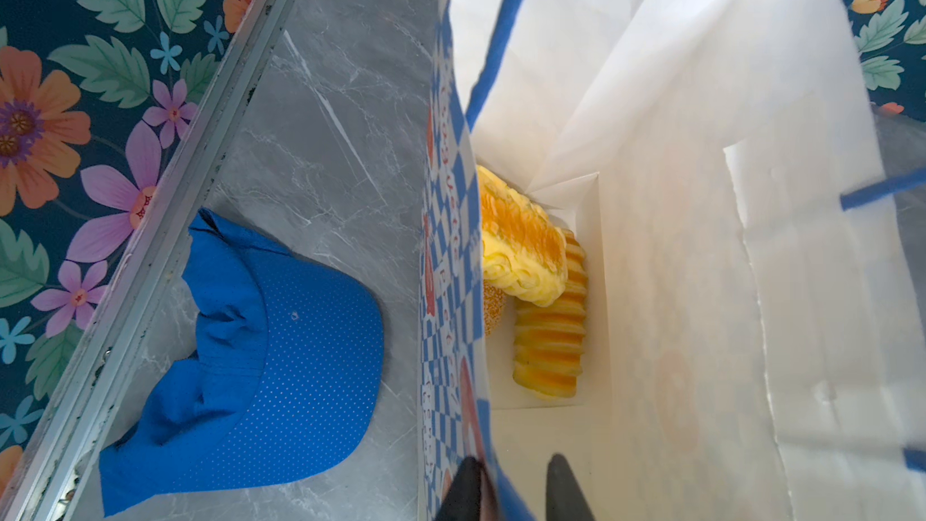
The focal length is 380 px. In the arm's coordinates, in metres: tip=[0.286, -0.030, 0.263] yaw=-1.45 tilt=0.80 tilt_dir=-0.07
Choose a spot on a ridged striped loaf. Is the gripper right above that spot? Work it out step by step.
Ridged striped loaf: at (549, 342)
Spot straight below the gripper: (514, 481)
Gap right in the image ≈ 0.068 m
Gap up in the image ≈ 0.057 m
Image right, in the arm's axes = (cos(yaw), sin(yaw)) = (cos(-1.45), sin(-1.45)) = (0.121, -0.993)
Image up, in the arm's axes = (-sin(yaw), cos(yaw)) = (0.993, 0.121)
Move = gap right * image right + gap up * image up = 0.068 * (0.121, -0.993) + 0.057 * (0.993, 0.121) = (0.065, -0.061) m
Goal = tip + move = (0.286, -0.030) + (0.065, -0.061) = (0.351, -0.091) m
Distance to move = sqrt(0.065^2 + (-0.061)^2) = 0.089 m
Lined up (within 0.02 m)? 0.089 >= 0.02, so no
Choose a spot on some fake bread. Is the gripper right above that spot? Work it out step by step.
Fake bread: at (521, 242)
Spot straight below the gripper: (514, 481)
Gap right in the image ≈ 0.028 m
Gap up in the image ≈ 0.105 m
Image right, in the arm's axes = (cos(yaw), sin(yaw)) = (cos(-1.45), sin(-1.45)) = (0.121, -0.993)
Image up, in the arm's axes = (-sin(yaw), cos(yaw)) = (0.993, 0.121)
Move = gap right * image right + gap up * image up = 0.028 * (0.121, -0.993) + 0.105 * (0.993, 0.121) = (0.108, -0.015) m
Goal = tip + move = (0.286, -0.030) + (0.108, -0.015) = (0.394, -0.045) m
Distance to move = sqrt(0.108^2 + (-0.015)^2) = 0.109 m
Lined up (within 0.02 m)? 0.109 >= 0.02, so no
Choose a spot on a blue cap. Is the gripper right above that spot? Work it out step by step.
Blue cap: at (278, 353)
Spot straight below the gripper: (514, 481)
Gap right in the image ≈ -0.137 m
Gap up in the image ≈ 0.049 m
Image right, in the arm's axes = (cos(yaw), sin(yaw)) = (cos(-1.45), sin(-1.45)) = (0.121, -0.993)
Image up, in the arm's axes = (-sin(yaw), cos(yaw)) = (0.993, 0.121)
Move = gap right * image right + gap up * image up = -0.137 * (0.121, -0.993) + 0.049 * (0.993, 0.121) = (0.032, 0.142) m
Goal = tip + move = (0.286, -0.030) + (0.032, 0.142) = (0.318, 0.112) m
Distance to move = sqrt(0.032^2 + 0.142^2) = 0.146 m
Lined up (within 0.02 m)? 0.146 >= 0.02, so no
